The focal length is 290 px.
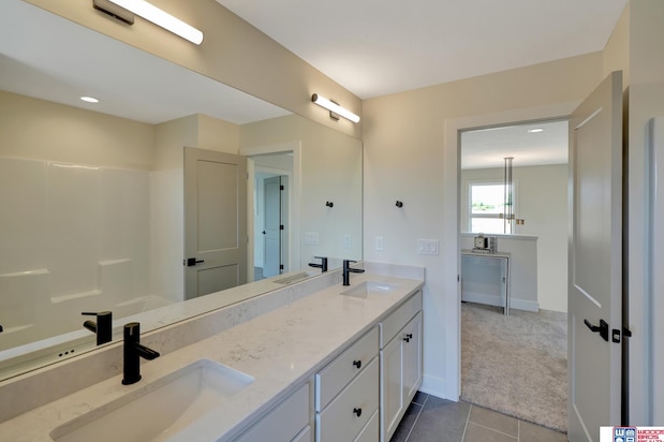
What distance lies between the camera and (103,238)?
42.4 inches

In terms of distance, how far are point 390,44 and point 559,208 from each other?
631 centimetres

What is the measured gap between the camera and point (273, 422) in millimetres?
914

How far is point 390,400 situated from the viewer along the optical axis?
5.80ft

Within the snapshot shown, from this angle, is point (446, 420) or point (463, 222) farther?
point (463, 222)

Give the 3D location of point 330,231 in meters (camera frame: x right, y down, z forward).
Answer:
(-0.01, 0.08, 2.38)

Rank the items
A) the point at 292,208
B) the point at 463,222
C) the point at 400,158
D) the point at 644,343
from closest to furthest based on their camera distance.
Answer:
1. the point at 644,343
2. the point at 292,208
3. the point at 400,158
4. the point at 463,222

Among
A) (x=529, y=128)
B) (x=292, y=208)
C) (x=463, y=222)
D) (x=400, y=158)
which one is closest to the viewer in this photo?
(x=292, y=208)

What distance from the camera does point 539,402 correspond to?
222 cm

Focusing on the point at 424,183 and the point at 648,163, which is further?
the point at 424,183

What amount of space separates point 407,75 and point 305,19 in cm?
92

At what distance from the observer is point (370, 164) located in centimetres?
260

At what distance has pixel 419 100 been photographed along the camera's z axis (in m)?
2.34

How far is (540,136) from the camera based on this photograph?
386 cm

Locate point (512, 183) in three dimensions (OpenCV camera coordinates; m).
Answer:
(4.12, -0.85, 6.67)

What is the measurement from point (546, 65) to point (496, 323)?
10.2 ft

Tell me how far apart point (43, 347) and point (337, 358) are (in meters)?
0.99

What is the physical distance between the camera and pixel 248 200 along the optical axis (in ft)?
5.46

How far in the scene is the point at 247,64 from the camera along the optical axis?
5.15 feet

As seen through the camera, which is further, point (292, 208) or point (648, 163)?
point (292, 208)

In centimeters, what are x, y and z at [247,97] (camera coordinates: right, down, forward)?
(-45, -67, 158)

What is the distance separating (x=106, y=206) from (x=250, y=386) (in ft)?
2.68

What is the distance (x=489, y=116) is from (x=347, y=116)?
1038 mm
